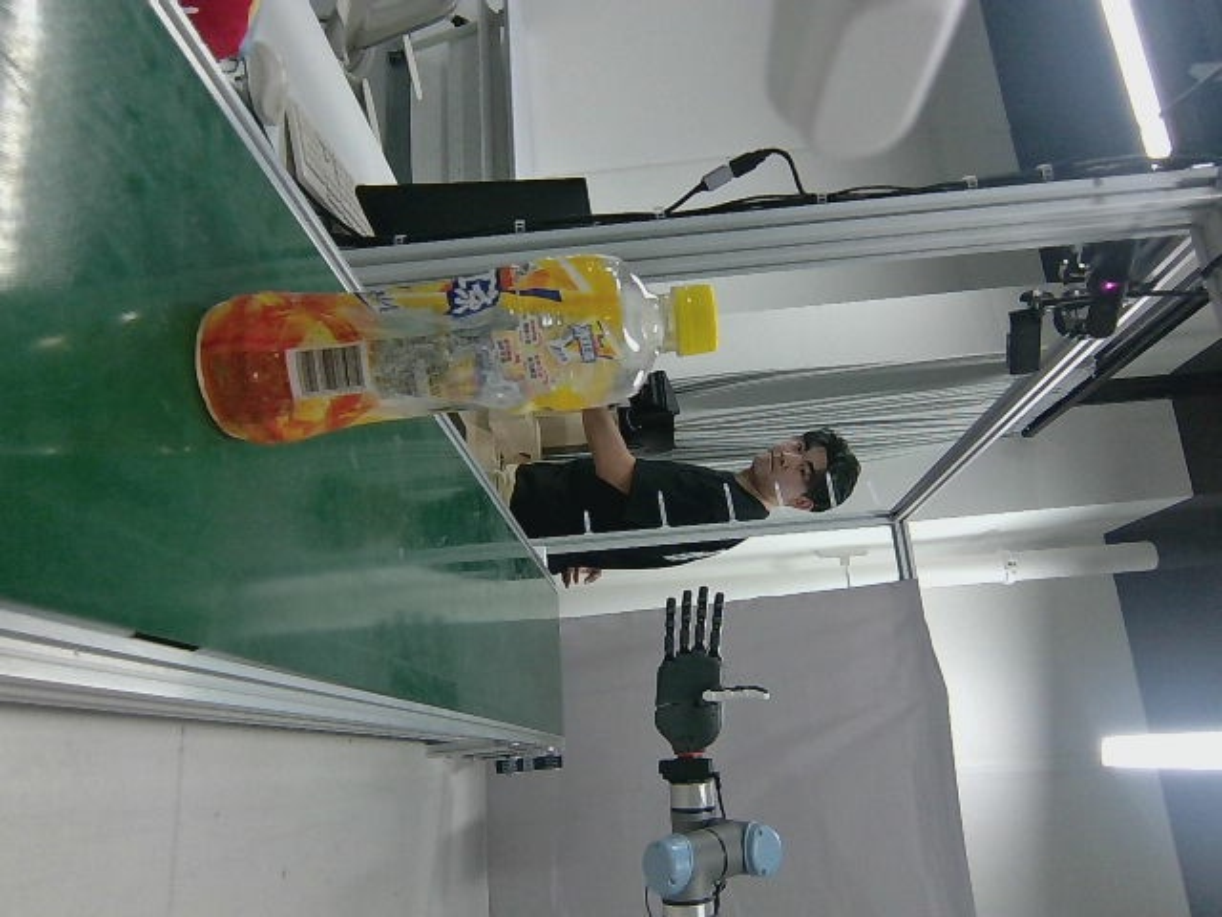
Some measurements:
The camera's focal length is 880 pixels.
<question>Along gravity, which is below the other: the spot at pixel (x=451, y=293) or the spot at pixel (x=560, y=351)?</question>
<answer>the spot at pixel (x=451, y=293)</answer>
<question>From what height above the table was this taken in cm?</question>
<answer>18.6 centimeters</answer>
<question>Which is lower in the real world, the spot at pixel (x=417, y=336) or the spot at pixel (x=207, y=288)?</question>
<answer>the spot at pixel (x=207, y=288)</answer>
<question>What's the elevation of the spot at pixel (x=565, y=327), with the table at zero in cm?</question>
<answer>15.6 centimeters</answer>
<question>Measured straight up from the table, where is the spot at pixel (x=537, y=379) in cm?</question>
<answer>14.2 centimeters</answer>
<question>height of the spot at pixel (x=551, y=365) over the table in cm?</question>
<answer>14.9 centimeters</answer>
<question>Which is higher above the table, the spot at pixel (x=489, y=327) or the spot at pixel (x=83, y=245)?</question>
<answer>the spot at pixel (x=489, y=327)</answer>
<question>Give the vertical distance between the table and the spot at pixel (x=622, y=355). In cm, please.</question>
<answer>17.9 centimeters</answer>
